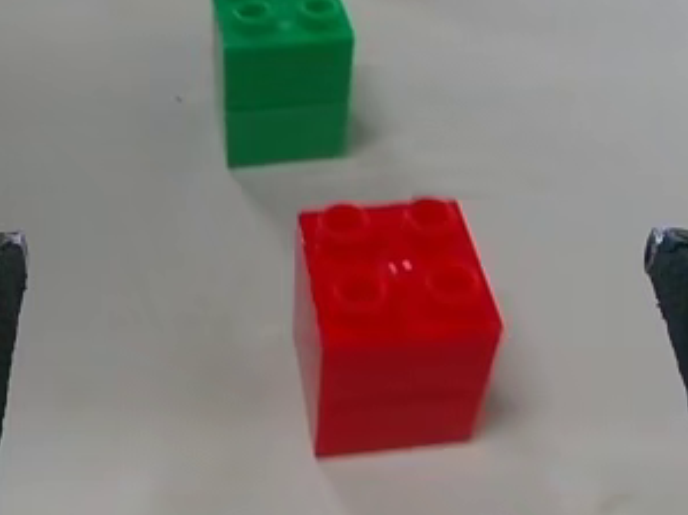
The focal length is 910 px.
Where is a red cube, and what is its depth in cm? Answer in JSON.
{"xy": [396, 323], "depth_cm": 14.8}
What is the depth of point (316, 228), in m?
0.162
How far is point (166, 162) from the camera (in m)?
0.234
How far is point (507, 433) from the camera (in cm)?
17.8
